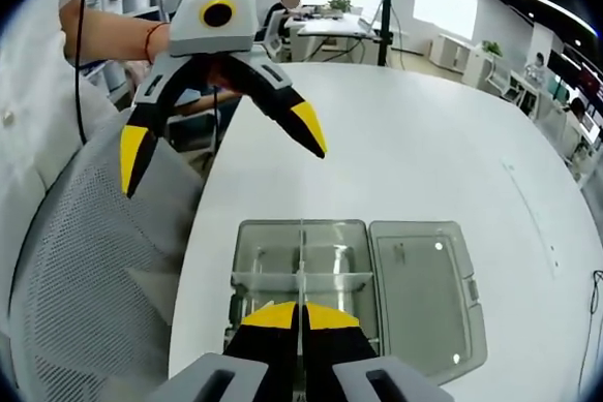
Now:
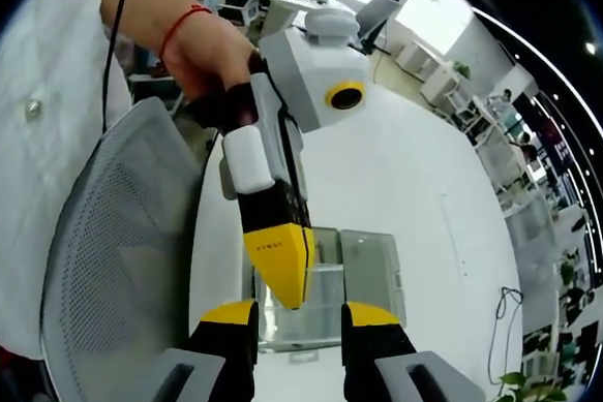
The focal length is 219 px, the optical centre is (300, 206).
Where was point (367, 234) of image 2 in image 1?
[417, 224]
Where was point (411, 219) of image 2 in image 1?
[479, 202]
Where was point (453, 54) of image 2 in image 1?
[478, 35]
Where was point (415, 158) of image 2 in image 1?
[467, 132]
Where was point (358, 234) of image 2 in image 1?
[402, 225]
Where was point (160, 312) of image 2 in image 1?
[144, 332]
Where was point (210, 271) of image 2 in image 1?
[201, 290]
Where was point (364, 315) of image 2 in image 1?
on the gripper
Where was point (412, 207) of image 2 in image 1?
[477, 186]
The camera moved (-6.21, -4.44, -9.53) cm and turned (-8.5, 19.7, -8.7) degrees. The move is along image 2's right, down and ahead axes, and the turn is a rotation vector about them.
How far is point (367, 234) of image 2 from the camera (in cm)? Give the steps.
Match in image 1: (417, 224)
Lens distortion: too large to triangulate
Depth ≈ 32.9 cm
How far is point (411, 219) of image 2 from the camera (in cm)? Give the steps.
Match in image 1: (479, 202)
Lens distortion: too large to triangulate
Depth ≈ 42.9 cm
